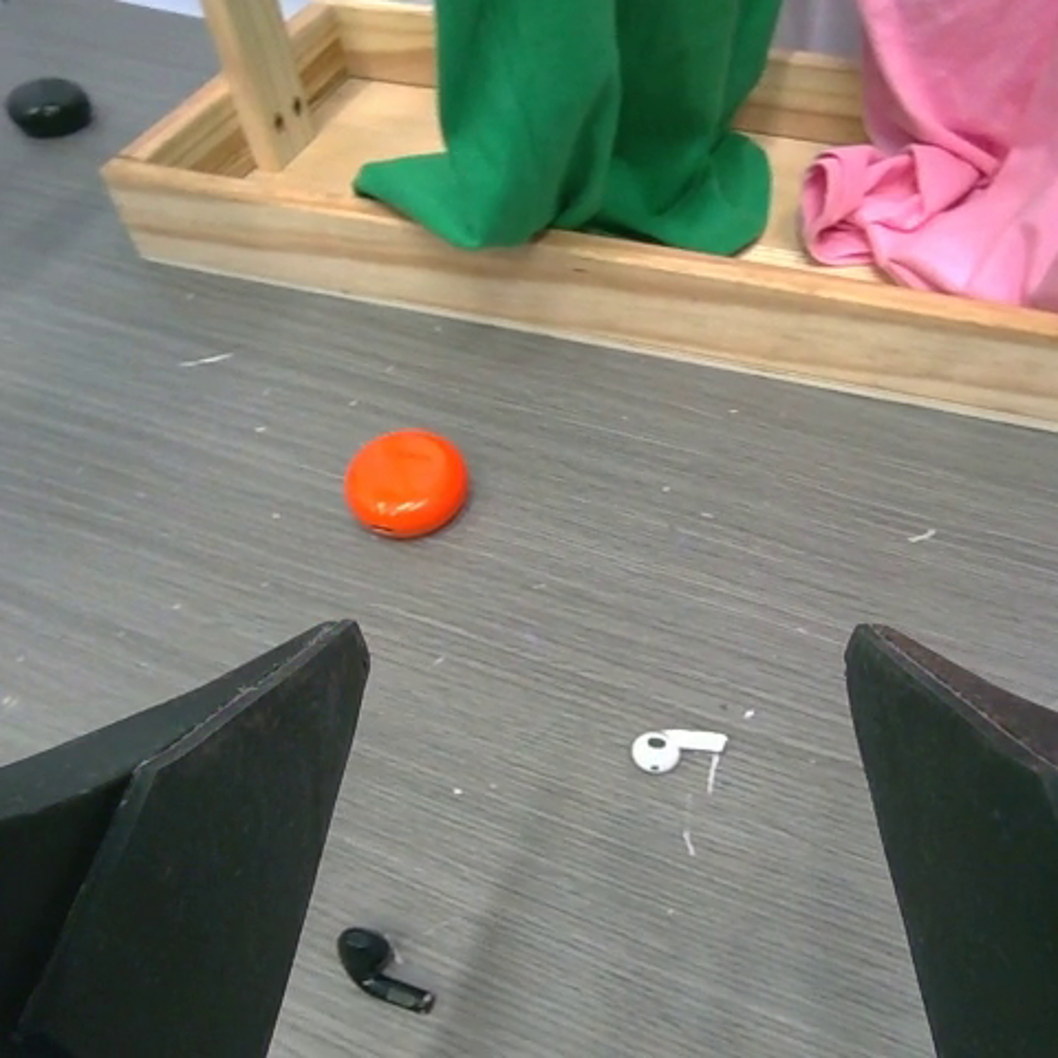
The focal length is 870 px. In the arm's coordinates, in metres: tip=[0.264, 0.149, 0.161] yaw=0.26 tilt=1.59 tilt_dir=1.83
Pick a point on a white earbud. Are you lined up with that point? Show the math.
White earbud: at (657, 750)
Going straight down, the gripper lands at: (608, 917)
Offset right in the image ≈ 0.016 m
Offset up in the image ≈ 0.052 m
Image right, in the arm's axes = (cos(yaw), sin(yaw)) = (cos(0.26), sin(0.26)) = (0.966, 0.257)
Image up, in the arm's axes = (-sin(yaw), cos(yaw)) = (-0.257, 0.966)
Move = offset right × image right + offset up × image up = 0.016 × (0.966, 0.257) + 0.052 × (-0.257, 0.966) = (0.002, 0.054) m
Target = tip + move = (0.264, 0.149) + (0.002, 0.054) = (0.266, 0.203) m
Distance to move = √(0.002² + 0.054²) = 0.054 m
Lined up (within 0.02 m)? 0.054 ≥ 0.02, so no
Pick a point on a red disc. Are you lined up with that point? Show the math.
Red disc: at (408, 483)
Going straight down, the gripper lands at: (608, 917)
Offset right in the image ≈ -0.080 m
Offset up in the image ≈ 0.157 m
Image right, in the arm's axes = (cos(yaw), sin(yaw)) = (cos(0.26), sin(0.26)) = (0.966, 0.257)
Image up, in the arm's axes = (-sin(yaw), cos(yaw)) = (-0.257, 0.966)
Move = offset right × image right + offset up × image up = -0.080 × (0.966, 0.257) + 0.157 × (-0.257, 0.966) = (-0.118, 0.131) m
Target = tip + move = (0.264, 0.149) + (-0.118, 0.131) = (0.146, 0.280) m
Distance to move = √((-0.118)² + 0.131²) = 0.176 m
Lined up (within 0.02 m)? 0.176 ≥ 0.02, so no
